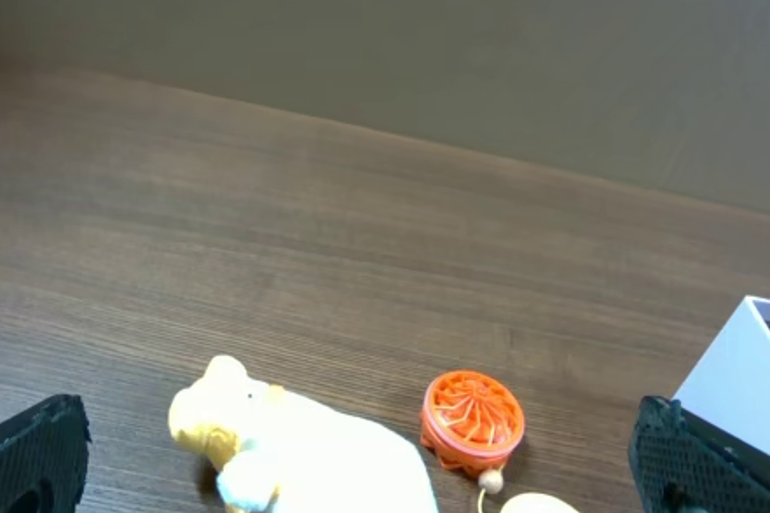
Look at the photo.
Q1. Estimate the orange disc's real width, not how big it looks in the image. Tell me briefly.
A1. Somewhere near 5.0 centimetres.

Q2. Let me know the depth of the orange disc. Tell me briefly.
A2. Looks like 28.6 centimetres.

